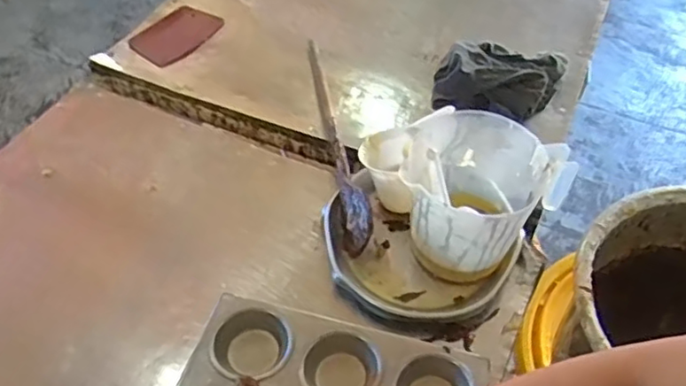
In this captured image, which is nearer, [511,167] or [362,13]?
[511,167]

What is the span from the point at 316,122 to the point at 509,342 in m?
0.352

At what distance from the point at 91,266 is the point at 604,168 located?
1.722m

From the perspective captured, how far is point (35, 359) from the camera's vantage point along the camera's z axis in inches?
24.09

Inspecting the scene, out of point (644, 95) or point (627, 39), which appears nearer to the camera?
point (644, 95)

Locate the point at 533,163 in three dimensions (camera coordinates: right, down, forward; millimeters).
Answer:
(183, -28, 597)

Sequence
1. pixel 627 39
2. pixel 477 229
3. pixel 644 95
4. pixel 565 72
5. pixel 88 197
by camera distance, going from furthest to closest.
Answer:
1. pixel 627 39
2. pixel 644 95
3. pixel 565 72
4. pixel 88 197
5. pixel 477 229

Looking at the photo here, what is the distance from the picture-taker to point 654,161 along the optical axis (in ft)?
6.632

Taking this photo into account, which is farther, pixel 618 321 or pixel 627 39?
pixel 627 39

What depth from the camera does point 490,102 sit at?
2.685 ft

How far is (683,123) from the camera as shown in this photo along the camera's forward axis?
214.8 cm

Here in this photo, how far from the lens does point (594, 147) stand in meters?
2.076

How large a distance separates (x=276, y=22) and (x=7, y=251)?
18.97 inches

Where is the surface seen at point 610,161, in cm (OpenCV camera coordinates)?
(87.6, -10.3, 202.3)

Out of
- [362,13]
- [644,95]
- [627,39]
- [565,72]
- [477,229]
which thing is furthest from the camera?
[627,39]

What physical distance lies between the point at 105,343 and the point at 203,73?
0.395m

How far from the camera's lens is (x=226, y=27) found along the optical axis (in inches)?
37.11

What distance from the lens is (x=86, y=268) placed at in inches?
26.71

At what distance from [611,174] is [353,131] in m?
1.453

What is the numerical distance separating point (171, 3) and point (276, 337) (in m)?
0.584

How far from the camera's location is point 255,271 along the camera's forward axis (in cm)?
66.6

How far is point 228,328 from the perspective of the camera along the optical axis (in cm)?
59.4

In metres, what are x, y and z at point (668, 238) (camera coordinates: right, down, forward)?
(0.438, 0.061, 0.821)
